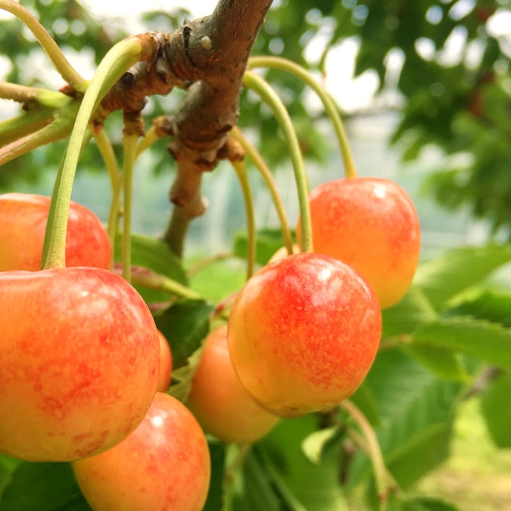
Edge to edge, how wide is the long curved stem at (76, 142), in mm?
2 mm
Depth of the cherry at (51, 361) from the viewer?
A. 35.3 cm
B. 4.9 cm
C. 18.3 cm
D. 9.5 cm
D. 9.5 cm
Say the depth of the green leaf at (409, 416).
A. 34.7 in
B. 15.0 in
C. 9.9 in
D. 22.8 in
C. 9.9 in
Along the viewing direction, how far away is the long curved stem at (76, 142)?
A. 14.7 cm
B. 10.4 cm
B. 10.4 cm
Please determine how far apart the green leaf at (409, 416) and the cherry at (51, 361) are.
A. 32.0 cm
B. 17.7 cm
B. 17.7 cm
